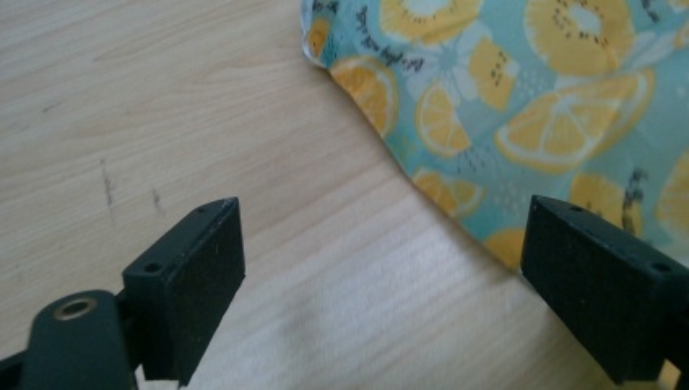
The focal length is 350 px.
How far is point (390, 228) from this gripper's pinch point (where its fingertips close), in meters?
0.041

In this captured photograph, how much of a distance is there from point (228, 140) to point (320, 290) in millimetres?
91

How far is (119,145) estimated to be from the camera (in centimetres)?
18.3

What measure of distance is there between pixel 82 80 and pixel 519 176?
242 millimetres

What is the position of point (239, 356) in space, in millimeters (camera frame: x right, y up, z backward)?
(-39, -61, -132)

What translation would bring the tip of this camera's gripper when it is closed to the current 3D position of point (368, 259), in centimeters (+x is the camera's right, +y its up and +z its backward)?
(0.0, -2.0, -3.3)

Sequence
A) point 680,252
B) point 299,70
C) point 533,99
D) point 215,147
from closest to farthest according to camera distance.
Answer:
point 680,252
point 533,99
point 215,147
point 299,70

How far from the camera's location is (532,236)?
3.61 inches

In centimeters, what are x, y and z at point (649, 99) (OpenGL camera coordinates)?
(10.4, 3.2, -11.8)

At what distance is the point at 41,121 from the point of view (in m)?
0.195

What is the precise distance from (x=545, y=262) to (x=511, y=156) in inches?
2.30

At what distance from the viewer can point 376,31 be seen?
171mm

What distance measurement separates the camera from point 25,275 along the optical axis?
15.3cm

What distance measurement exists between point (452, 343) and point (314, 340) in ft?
0.168

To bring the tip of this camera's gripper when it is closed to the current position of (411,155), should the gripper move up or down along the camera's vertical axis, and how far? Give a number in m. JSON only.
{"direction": "up", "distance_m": 0.024}

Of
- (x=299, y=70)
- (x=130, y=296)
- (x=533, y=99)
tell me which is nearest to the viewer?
(x=130, y=296)

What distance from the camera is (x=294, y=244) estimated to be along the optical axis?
0.151 metres

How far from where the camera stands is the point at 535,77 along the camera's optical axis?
14.1 centimetres

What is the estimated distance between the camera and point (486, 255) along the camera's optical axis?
14.3 cm

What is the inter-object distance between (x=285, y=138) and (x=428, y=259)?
9.0 centimetres

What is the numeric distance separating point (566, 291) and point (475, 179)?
2.64 inches

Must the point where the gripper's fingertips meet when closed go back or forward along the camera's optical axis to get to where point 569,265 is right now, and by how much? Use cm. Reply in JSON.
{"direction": "back", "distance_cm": 3.3}

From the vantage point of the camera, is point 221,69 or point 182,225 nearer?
point 182,225

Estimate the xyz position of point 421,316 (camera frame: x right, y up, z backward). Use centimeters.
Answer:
(3.0, -4.7, -13.4)

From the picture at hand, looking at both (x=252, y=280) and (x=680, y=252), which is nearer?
(x=680, y=252)

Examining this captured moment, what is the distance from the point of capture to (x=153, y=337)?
0.212ft

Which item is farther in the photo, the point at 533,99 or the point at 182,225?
the point at 533,99
